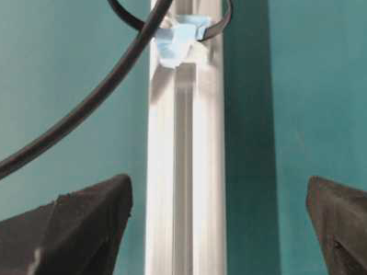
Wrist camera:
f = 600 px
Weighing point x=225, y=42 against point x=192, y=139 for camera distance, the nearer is point x=192, y=139.
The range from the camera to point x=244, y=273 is 23.0 cm.
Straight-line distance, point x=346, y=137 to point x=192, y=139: 6.7 cm.
